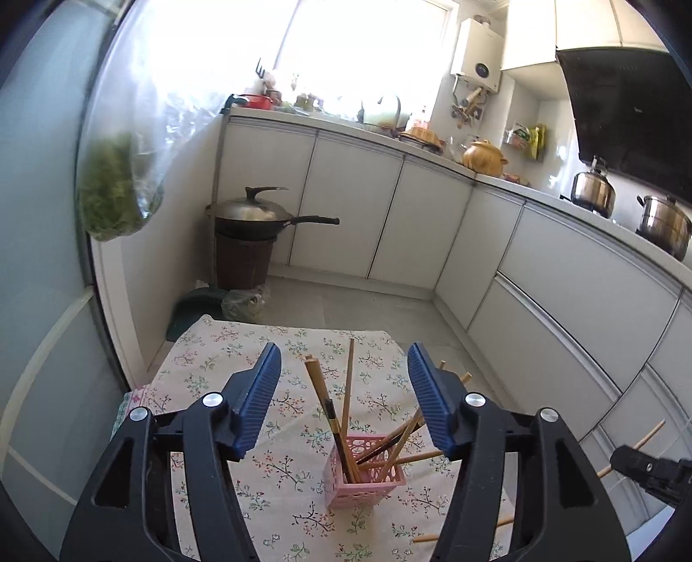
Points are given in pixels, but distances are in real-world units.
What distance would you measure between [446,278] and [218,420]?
1420 mm

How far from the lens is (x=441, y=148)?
127.1 cm

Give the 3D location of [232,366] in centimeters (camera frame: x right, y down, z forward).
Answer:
(-20.8, 15.2, 43.7)

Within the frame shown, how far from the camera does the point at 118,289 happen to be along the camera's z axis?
0.995 ft

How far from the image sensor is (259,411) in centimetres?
8.4

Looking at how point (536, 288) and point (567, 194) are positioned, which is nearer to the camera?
point (536, 288)

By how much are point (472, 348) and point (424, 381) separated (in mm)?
1165

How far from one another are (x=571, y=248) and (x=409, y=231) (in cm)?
77.8

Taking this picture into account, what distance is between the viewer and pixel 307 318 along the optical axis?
1.09 metres

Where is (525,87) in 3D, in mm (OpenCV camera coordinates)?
(1189, -1296, 1099)

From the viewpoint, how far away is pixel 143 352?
0.58 meters

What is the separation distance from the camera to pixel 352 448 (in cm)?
29.4

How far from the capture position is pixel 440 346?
45.05 inches

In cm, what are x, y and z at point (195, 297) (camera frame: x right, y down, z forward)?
(-54.8, 5.1, 86.0)

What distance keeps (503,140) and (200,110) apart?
5.663 feet

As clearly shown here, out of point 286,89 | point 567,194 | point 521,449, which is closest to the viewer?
point 521,449

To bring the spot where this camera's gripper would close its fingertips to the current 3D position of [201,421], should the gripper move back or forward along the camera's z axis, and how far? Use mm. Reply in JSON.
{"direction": "back", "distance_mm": 67}

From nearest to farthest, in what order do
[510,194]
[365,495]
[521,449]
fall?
[521,449] < [365,495] < [510,194]

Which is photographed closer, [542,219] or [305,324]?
[542,219]

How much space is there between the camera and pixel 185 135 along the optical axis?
0.647ft

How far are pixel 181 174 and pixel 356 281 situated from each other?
967 mm

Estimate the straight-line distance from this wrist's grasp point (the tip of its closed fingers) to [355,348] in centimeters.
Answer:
45.7

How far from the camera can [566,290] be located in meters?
0.64

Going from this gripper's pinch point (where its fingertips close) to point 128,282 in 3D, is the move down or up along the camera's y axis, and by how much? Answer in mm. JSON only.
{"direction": "up", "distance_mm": 35}

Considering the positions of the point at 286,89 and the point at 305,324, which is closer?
the point at 305,324

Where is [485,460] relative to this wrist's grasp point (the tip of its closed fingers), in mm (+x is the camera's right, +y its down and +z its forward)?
(36, 11, -80)

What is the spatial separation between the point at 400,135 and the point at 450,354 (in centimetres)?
117.4
